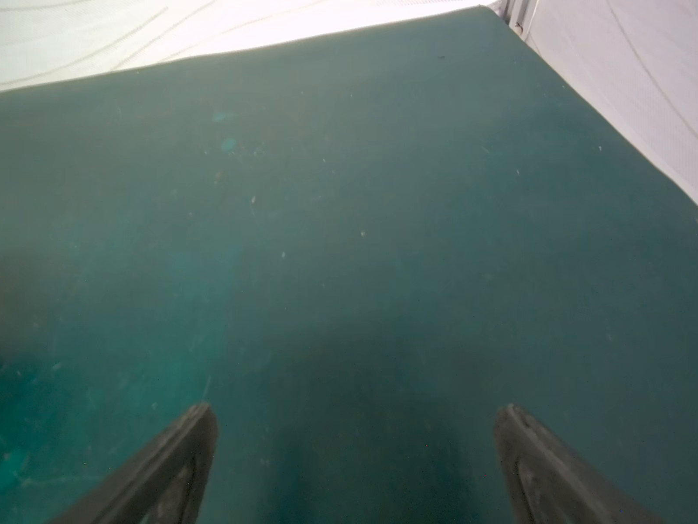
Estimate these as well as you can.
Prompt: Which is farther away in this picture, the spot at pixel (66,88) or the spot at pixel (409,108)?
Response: the spot at pixel (66,88)

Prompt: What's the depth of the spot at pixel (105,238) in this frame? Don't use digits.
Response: eight inches

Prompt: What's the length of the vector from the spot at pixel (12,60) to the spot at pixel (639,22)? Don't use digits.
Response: twenty-six inches

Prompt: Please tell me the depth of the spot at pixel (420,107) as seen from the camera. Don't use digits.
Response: eleven inches

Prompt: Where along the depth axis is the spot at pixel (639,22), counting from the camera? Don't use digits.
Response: ten inches

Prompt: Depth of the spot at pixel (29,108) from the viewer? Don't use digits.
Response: thirteen inches

